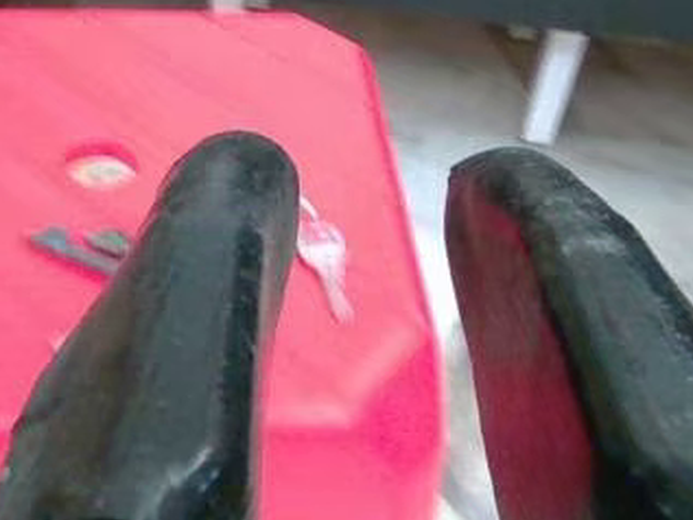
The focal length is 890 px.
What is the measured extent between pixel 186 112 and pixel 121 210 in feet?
0.24

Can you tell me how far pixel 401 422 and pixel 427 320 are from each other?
0.04 m

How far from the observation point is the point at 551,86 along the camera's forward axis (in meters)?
1.03

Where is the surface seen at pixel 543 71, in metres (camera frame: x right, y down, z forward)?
(0.230, -0.224, 1.022)

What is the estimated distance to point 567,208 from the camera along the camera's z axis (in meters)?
0.08

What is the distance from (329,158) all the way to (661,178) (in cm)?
79.0

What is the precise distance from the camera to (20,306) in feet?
1.04

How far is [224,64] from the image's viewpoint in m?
0.43

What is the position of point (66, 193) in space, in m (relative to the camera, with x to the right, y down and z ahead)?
(-0.117, -0.028, 0.357)

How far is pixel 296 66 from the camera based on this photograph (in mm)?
436

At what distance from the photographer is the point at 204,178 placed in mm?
81

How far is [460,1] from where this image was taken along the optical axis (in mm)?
882

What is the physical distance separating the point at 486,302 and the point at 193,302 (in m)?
0.03

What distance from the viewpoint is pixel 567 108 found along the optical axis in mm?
1148

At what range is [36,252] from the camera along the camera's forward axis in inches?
13.18

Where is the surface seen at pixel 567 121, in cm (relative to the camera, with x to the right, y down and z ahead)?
(28.4, -18.1, 113.1)
